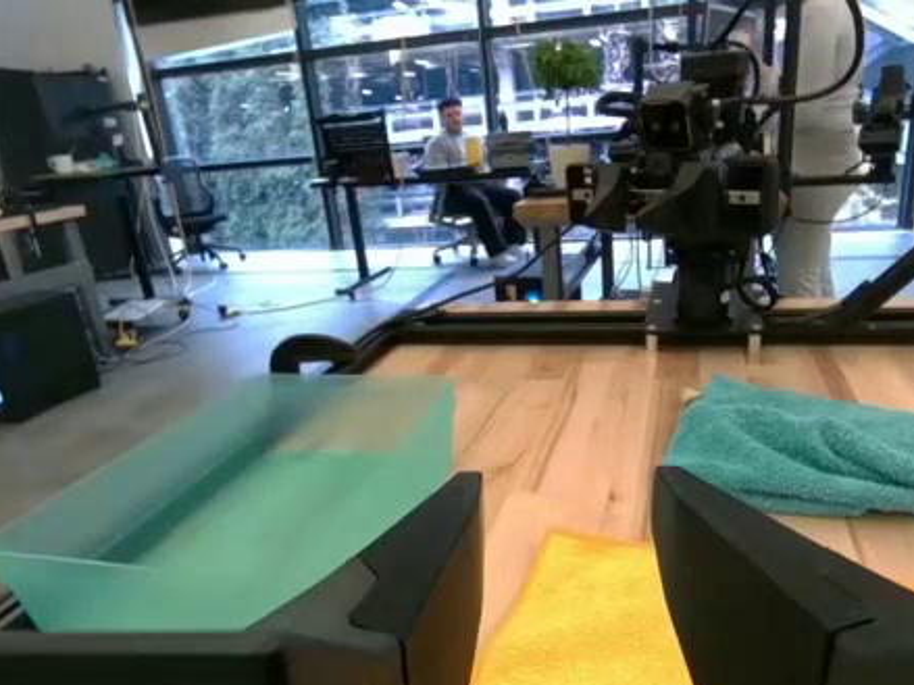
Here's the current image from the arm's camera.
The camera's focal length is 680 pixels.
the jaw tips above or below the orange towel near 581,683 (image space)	above
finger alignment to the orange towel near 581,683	right: 1.1 inches and down: 7.3 inches
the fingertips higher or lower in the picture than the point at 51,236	lower
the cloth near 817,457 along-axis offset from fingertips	12.0 inches
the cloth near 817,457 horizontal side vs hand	right
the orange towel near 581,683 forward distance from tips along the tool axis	6.0 inches
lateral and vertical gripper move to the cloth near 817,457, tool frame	right: 7.8 inches and down: 5.6 inches
